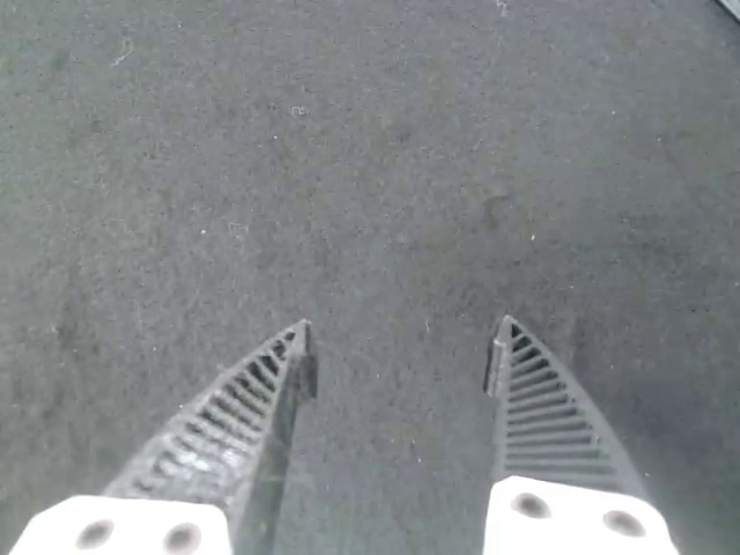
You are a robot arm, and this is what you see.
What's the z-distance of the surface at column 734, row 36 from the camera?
The distance from the camera to the surface at column 734, row 36 is 18.1 cm.
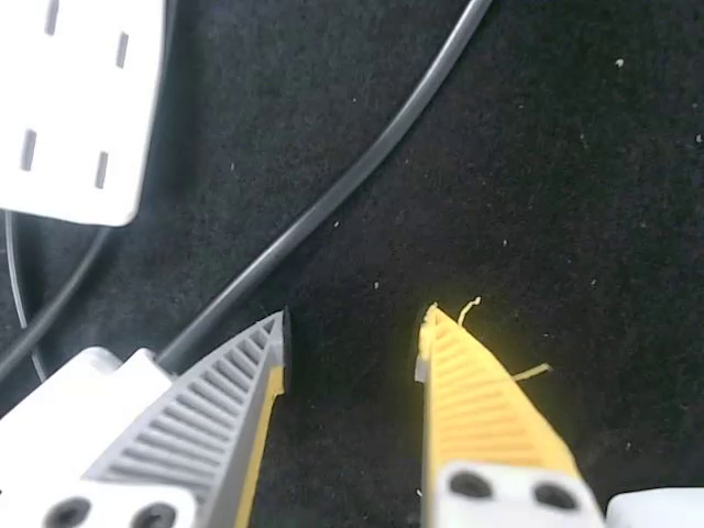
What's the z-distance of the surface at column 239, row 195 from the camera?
The distance from the camera to the surface at column 239, row 195 is 11.7 cm.
